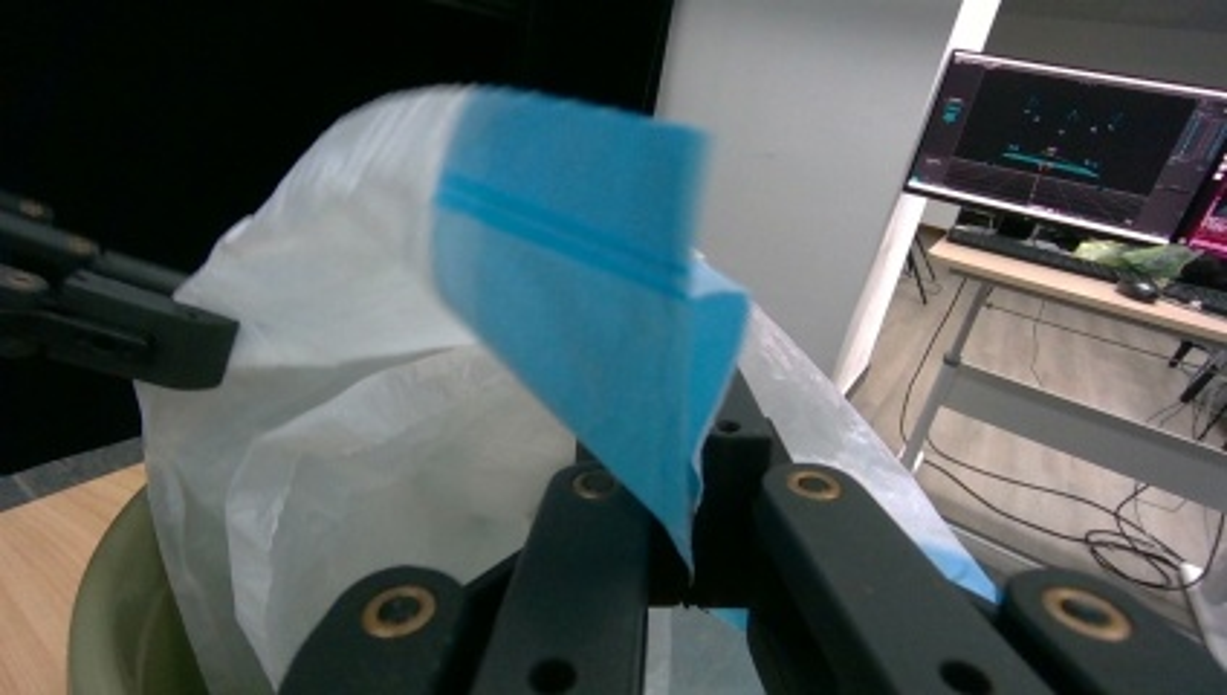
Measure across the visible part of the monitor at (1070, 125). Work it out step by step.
Actual size ≈ 35.3 cm
Edge pixels: (1056, 224), (1079, 69)
Size in pixels = √((1079 - 1056)² + (224 - 69)²) = 157 px
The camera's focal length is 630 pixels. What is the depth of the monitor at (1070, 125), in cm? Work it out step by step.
Distance from the camera = focal length × actual size / size in pixels = 630 × 35.3 / 157 = 141.6 cm
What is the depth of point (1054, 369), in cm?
302.9
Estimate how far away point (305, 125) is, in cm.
119.1
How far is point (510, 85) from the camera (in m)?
1.49
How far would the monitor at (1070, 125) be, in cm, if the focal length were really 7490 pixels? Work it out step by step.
Distance from the camera = focal length × actual size / size in pixels = 7490 × 35.3 / 157 = 1684.1 cm
